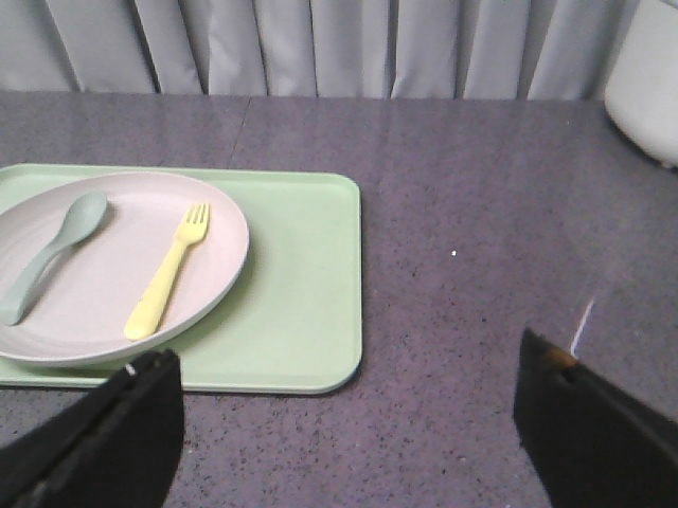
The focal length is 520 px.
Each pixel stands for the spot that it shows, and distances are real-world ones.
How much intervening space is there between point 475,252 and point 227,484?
279 millimetres

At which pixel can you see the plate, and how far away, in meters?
(107, 286), 0.421 meters

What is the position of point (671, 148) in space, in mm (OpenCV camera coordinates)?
(346, -96, 542)

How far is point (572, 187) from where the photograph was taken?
54.5cm

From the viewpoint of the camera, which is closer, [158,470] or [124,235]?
[158,470]

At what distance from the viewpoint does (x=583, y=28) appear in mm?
646

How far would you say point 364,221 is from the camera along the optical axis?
1.627 ft

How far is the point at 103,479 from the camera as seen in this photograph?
0.273 feet

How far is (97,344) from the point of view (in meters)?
0.38

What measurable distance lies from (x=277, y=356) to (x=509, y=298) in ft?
0.63

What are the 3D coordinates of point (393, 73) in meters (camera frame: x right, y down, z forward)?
(0.076, -0.222, 0.691)

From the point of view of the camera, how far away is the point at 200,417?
0.34m

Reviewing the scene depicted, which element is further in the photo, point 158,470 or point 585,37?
point 585,37

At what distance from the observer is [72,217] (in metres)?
0.47

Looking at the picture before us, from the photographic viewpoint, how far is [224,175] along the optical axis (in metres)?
0.54

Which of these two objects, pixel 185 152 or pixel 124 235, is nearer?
pixel 124 235

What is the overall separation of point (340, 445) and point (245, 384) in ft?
0.24

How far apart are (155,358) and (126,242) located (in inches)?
15.11
